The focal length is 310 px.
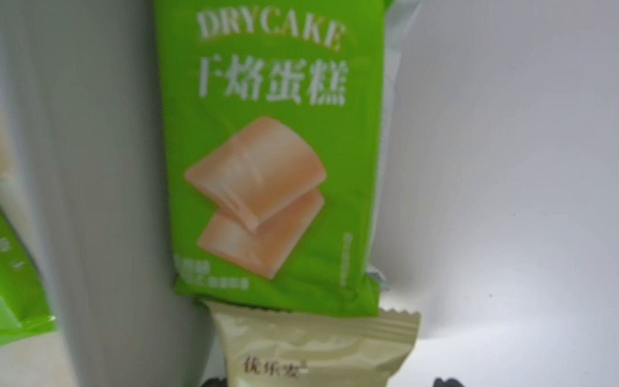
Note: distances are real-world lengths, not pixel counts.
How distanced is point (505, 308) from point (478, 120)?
0.184ft

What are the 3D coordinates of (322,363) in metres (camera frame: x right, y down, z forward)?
(0.003, 0.037, 0.072)

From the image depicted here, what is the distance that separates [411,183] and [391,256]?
0.071 feet

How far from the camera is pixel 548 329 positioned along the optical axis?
0.096m

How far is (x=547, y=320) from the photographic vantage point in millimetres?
95

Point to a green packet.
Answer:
[265,132]

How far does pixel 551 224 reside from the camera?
0.086m

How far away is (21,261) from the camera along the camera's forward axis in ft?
0.369

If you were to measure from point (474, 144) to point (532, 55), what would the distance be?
23 millimetres

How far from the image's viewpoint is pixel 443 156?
84mm

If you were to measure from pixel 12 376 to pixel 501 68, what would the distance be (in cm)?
21.3

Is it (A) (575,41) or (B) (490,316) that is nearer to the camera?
(A) (575,41)

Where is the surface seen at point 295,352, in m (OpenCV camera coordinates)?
(-0.003, 0.035, 0.071)

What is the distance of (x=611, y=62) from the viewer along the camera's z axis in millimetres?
74

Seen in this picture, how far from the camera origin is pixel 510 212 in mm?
87

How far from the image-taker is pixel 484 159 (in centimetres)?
8.3

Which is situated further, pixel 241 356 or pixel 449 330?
pixel 449 330

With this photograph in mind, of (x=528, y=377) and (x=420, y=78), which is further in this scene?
(x=528, y=377)
